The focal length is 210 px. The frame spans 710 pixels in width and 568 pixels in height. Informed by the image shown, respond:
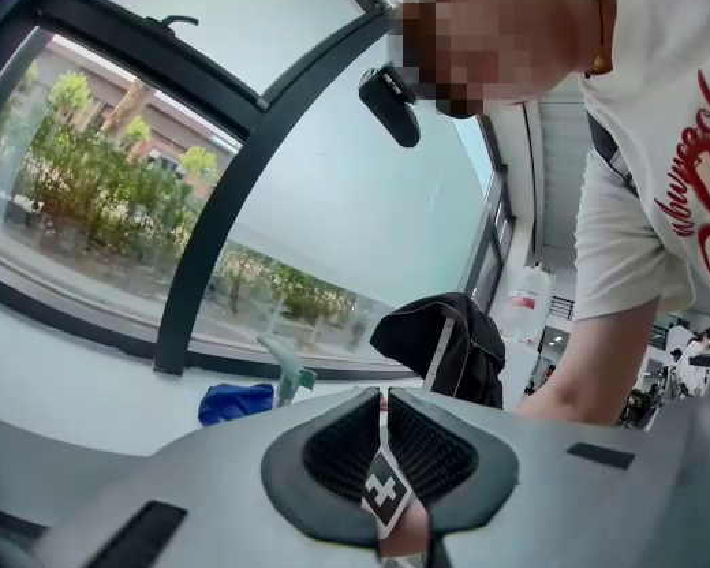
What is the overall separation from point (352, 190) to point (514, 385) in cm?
127.3

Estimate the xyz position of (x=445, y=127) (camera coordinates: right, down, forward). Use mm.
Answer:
(532, -973, 1009)

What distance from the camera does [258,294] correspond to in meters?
0.636

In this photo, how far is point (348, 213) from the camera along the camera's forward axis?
77.0 cm

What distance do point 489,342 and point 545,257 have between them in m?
3.758

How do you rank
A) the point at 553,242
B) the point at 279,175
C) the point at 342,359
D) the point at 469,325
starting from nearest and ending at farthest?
the point at 469,325, the point at 279,175, the point at 342,359, the point at 553,242

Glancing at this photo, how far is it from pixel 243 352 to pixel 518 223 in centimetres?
323.3

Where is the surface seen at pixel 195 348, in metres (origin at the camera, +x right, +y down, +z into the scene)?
(-0.435, 0.172, 0.483)

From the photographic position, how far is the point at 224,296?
1.873 ft

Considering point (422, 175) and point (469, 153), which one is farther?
point (469, 153)

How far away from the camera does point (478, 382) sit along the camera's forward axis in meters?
0.456

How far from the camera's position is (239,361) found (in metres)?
0.553

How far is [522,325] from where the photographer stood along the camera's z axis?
97.5 centimetres

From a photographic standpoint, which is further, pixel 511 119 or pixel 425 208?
pixel 511 119

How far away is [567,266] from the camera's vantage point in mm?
2431

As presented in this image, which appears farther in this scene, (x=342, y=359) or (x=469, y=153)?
(x=469, y=153)

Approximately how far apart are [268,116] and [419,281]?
1067 millimetres

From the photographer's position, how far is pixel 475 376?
459 millimetres

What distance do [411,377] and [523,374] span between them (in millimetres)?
681

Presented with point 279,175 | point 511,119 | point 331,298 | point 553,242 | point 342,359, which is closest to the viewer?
point 279,175

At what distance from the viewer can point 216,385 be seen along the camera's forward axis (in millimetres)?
428

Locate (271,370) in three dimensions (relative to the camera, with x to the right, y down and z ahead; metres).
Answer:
(-0.275, 0.277, 0.622)

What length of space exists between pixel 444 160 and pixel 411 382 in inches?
54.52
